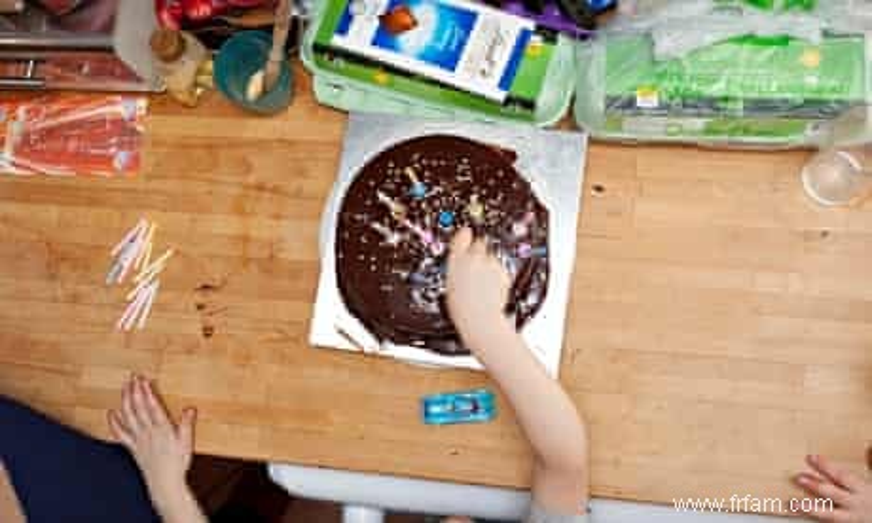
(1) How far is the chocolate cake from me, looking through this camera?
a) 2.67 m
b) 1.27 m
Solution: b
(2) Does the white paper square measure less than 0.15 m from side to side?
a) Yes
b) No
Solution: b
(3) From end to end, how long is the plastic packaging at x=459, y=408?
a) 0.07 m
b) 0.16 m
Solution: a
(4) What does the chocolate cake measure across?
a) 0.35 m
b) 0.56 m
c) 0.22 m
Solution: c
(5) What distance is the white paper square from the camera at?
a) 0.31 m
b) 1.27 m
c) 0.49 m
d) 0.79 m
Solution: b
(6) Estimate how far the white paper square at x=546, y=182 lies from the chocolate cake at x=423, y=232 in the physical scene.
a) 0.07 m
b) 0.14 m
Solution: b
